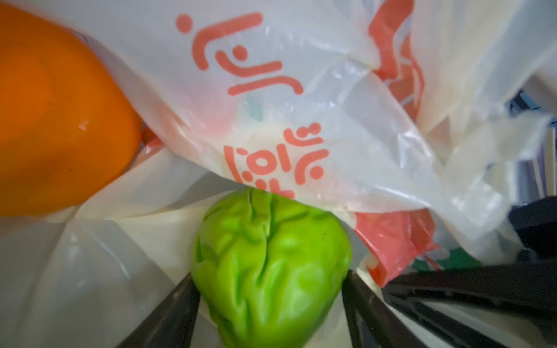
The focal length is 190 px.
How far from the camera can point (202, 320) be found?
0.102m

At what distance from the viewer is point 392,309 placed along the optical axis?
0.112m

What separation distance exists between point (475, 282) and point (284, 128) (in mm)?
94

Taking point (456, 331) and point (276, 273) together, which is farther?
point (456, 331)

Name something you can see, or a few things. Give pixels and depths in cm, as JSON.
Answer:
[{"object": "green fruit", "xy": [271, 256], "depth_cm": 7.0}, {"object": "smooth orange", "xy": [54, 114], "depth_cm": 7.0}]

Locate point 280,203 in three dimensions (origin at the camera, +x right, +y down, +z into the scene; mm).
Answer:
(4, 13, 81)

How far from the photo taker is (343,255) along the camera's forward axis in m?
0.082

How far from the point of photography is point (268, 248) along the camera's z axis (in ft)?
0.233

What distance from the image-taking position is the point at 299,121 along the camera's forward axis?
0.063 m

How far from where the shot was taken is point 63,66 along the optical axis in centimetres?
7.0

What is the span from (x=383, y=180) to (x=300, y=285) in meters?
0.045

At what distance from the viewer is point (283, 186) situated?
0.249ft

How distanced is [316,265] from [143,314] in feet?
0.301

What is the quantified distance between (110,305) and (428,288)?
0.494 ft

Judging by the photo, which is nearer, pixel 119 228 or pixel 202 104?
pixel 202 104

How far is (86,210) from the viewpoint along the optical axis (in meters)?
0.099

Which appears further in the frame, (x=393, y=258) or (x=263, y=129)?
(x=393, y=258)

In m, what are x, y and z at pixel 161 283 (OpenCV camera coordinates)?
(-0.057, 0.055, 0.102)
